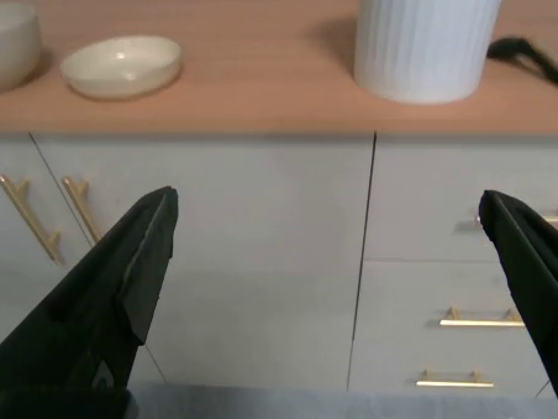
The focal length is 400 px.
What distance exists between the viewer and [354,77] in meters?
0.454

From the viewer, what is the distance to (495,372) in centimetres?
79.0

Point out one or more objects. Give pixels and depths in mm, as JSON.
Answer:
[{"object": "shallow dish", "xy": [121, 63], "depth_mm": 511}, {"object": "ribbed white holder", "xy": [425, 38], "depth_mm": 356}, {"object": "wooden countertop", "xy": [267, 106], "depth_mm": 417}]

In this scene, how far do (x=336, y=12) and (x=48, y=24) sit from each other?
46.3 cm

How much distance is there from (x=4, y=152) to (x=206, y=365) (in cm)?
60.9

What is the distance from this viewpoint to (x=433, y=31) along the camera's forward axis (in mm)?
351

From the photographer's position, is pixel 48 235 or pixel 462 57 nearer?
pixel 462 57

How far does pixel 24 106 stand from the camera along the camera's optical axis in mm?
453

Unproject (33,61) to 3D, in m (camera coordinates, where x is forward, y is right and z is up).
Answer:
(0.486, -0.288, 0.175)

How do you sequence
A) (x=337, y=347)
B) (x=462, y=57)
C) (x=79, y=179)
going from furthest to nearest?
(x=337, y=347) → (x=79, y=179) → (x=462, y=57)

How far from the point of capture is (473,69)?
0.386 meters

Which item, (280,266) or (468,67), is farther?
(280,266)

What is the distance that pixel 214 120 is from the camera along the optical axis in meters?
0.405

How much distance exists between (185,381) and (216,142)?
734 millimetres

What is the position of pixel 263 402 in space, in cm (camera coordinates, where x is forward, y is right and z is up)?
(91.7, -3.5, -44.2)

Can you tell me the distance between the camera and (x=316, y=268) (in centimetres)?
58.9

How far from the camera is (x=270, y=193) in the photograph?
488 mm

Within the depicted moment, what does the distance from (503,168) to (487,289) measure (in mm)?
242
